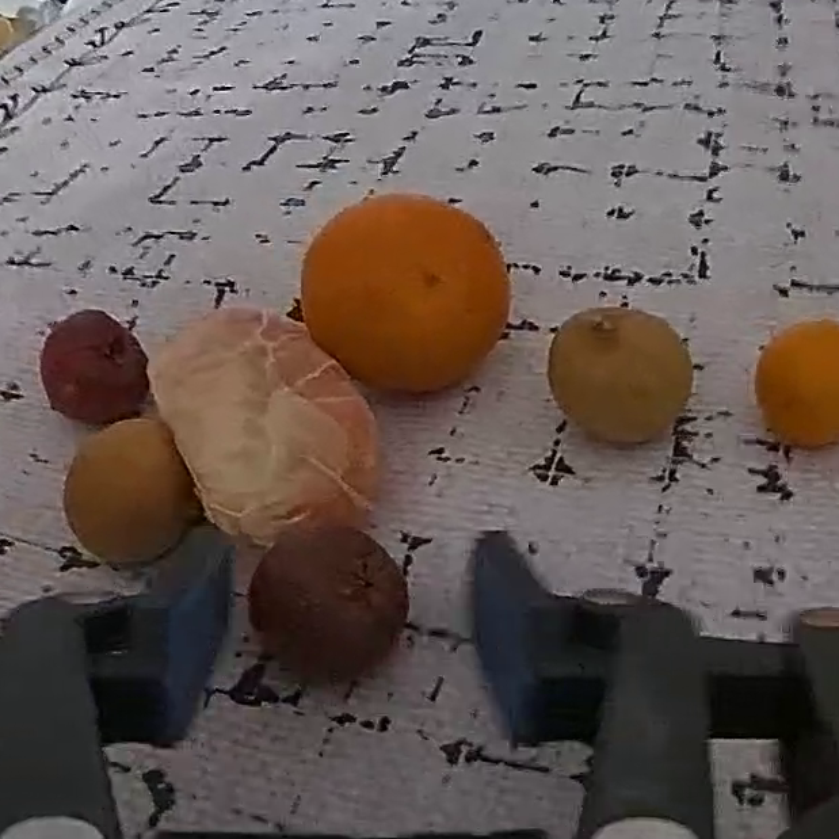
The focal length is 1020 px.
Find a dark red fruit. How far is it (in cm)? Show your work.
Pixel: (327, 601)
Edges: (271, 545), (386, 660)
Span in the image = √((386 − 271)² + (660 − 545)²) = 163 px
Physical span ≈ 2.7 cm
Depth = focal length × physical span ÷ span in the image = 1020 × 2.7 ÷ 163 = 16.9 cm
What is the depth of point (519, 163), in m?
0.274
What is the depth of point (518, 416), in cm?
20.6
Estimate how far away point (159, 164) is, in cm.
32.1
